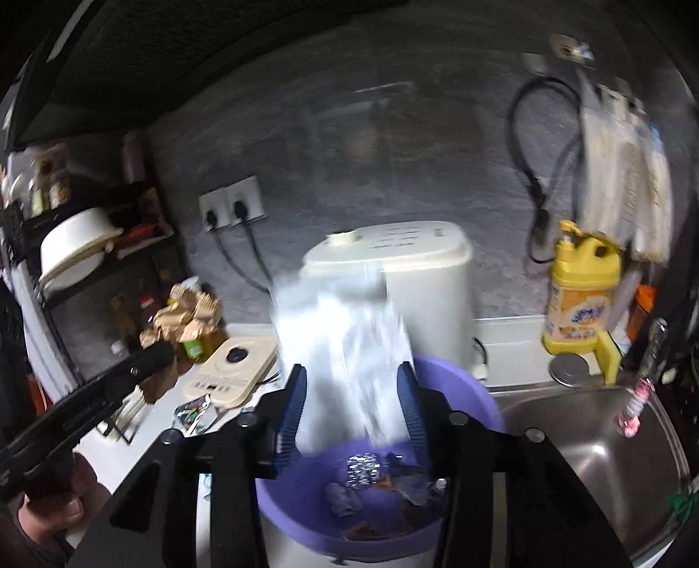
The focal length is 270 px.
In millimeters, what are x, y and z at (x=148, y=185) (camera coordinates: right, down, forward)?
(-522, -296, 507)

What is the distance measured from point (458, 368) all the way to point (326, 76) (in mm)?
496

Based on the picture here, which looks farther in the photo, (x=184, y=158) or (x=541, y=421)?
(x=184, y=158)

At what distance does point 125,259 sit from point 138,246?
0.04 metres

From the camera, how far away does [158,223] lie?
1.781ft

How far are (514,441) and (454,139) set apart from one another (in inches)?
17.23

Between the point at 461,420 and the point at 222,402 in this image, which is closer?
the point at 461,420

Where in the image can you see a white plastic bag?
(344, 354)

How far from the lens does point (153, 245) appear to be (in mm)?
511

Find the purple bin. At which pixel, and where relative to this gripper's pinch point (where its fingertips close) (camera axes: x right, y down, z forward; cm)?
(476, 393), offset (10.1, 3.9, 6.1)

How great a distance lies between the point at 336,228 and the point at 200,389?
42.1 cm

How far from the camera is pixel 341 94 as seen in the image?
36.6cm

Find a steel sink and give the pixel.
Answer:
[581,441]

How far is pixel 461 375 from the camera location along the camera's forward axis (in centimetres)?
21.2

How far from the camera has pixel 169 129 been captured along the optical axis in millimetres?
463

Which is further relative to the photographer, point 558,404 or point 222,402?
point 222,402

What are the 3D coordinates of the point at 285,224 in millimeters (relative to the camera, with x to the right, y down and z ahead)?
(-125, -148, 506)

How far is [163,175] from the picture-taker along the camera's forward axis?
0.53 meters

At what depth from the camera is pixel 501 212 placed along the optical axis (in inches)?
15.22

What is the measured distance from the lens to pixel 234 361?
547 millimetres
